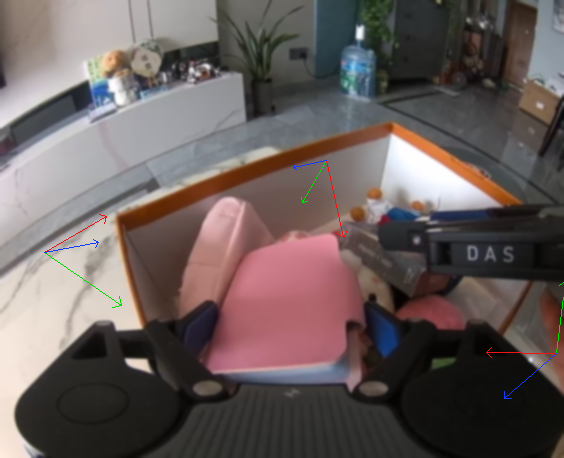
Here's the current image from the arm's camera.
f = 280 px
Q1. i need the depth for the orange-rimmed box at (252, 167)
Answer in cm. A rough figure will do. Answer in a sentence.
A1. The depth is 23cm.

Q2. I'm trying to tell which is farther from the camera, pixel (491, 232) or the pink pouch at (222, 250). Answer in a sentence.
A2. I'd go with the pink pouch at (222, 250).

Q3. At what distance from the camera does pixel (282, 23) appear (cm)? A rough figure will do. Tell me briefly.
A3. About 156cm from the camera.

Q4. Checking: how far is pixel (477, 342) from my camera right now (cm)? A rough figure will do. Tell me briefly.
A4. 7cm or so.

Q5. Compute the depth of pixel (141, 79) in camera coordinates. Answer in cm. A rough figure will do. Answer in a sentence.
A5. The depth is 116cm.

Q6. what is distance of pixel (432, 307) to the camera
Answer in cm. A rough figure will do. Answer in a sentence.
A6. That's 18cm.

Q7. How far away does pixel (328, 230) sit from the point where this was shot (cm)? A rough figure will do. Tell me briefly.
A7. Approximately 32cm.

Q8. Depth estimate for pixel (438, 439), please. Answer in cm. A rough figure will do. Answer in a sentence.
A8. It's 4cm away.

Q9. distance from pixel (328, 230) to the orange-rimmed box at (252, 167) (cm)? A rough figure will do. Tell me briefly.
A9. Close to 14cm.

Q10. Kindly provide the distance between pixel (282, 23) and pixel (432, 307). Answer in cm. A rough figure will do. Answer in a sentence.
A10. They're about 202cm apart.

